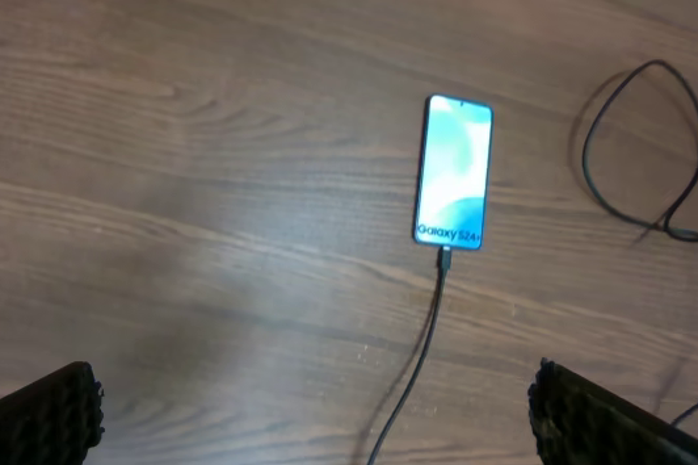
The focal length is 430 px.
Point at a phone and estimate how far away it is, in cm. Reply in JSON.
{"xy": [453, 181], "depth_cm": 44.3}
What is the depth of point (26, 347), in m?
0.36
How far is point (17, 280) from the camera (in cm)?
36.3
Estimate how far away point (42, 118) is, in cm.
37.5
